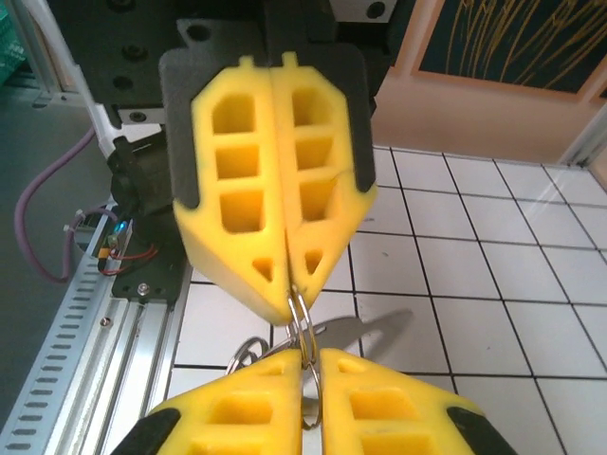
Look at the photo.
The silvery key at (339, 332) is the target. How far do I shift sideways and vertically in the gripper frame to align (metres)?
0.038 m to the right, 0.220 m down
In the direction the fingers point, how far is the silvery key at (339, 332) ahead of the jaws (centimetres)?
about 26.2 cm
